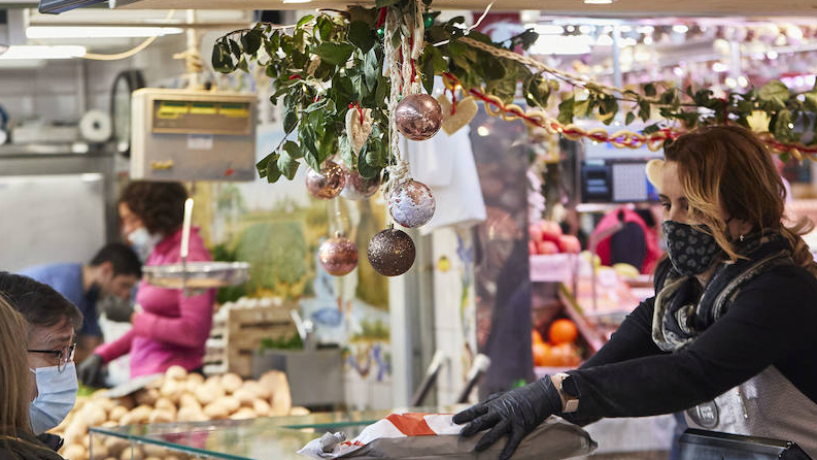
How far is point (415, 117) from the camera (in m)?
2.594
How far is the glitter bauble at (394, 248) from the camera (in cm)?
290.2
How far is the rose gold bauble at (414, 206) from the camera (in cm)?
270.5
